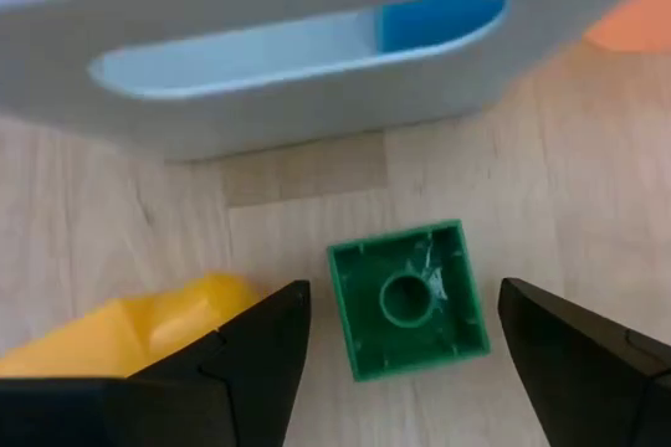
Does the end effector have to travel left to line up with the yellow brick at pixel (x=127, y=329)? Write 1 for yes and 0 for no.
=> 1
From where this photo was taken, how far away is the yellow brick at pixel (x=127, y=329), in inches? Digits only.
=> 3.1
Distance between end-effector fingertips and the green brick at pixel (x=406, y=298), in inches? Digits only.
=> 0.4
